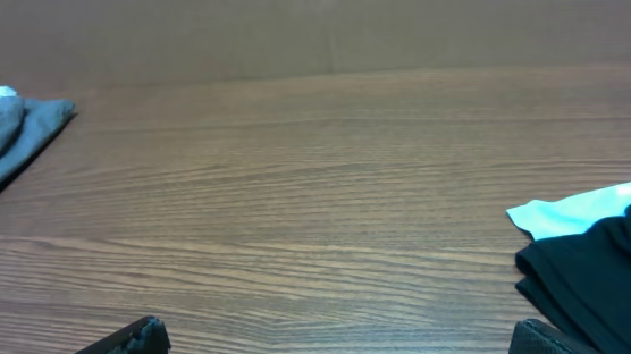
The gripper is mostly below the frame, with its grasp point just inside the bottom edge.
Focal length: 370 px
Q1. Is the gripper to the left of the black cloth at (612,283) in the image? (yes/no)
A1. Yes

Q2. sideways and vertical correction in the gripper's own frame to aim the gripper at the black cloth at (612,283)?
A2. Right by 19.1 centimetres, then down by 8.6 centimetres

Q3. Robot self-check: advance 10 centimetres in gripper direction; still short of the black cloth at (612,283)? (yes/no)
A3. Yes

